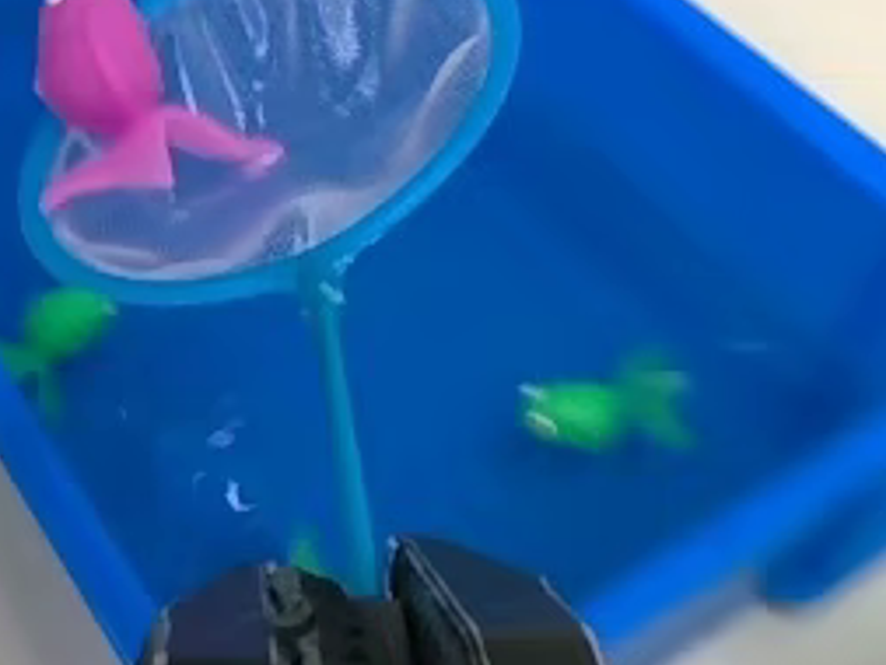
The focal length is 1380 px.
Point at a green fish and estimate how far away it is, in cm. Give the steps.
Position in the image: (579, 414)
Endpoints: (523, 402), (681, 402)
Size in pixels = 681 − 523 = 158 px
True size ≈ 3.7 cm
Distance from the camera = focal length × true size ÷ size in pixels = 1380 × 3.7 ÷ 158 = 32.3 cm
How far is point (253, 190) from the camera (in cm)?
20.7
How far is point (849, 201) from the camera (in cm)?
29.0
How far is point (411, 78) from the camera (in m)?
0.20
